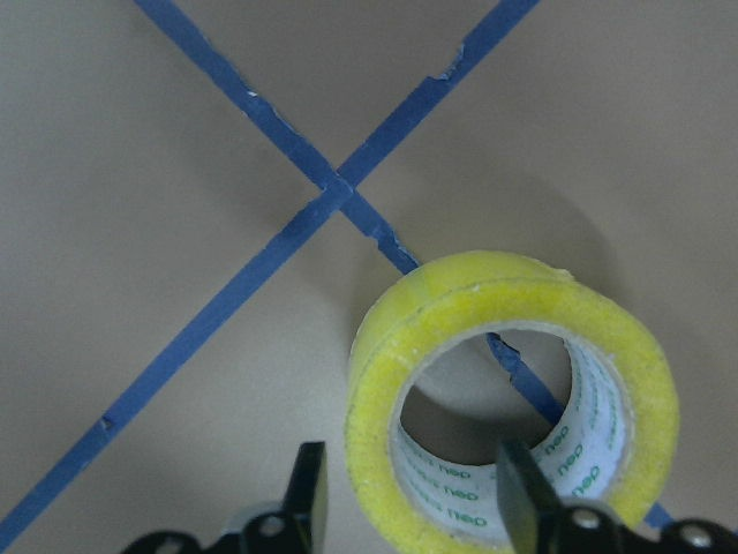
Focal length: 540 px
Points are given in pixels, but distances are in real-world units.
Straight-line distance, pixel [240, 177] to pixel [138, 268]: 0.06 m.
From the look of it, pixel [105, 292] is 0.22 m from the camera.
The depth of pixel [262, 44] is 0.20 m.
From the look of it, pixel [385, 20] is 0.20 m from the camera.
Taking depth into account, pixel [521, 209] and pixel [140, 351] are 0.17 m apart.
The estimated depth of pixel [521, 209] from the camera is 0.21 m.
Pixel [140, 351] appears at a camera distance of 0.22 m.
